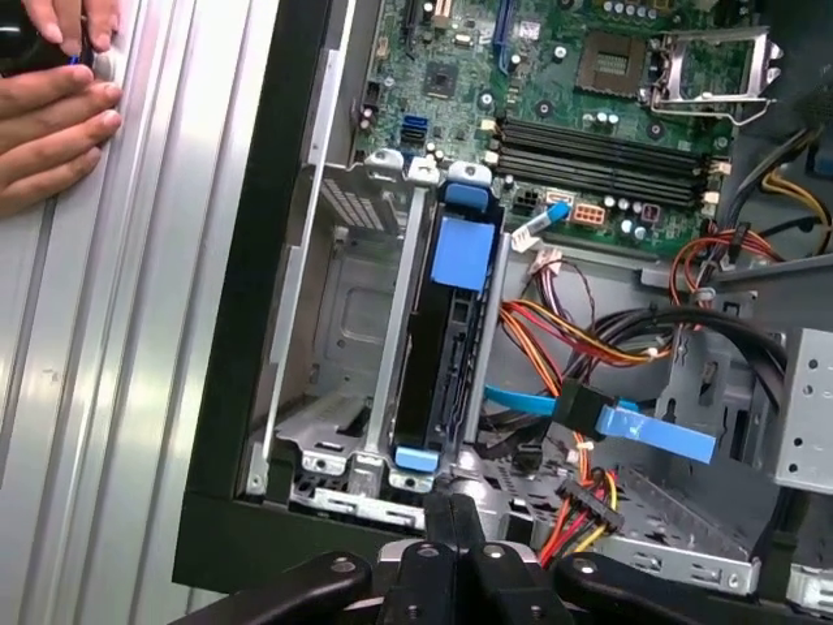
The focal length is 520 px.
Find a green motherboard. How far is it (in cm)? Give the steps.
Location: (487, 72)
Endpoints: (359, 128), (732, 128)
Size in the image = 732 - 359 = 373 px
True size ≈ 24.5 cm
Depth = focal length * true size / size in the image = 520 * 24.5 / 373 = 34.2 cm
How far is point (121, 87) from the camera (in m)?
0.370
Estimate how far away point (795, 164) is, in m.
0.343
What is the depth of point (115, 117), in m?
0.364
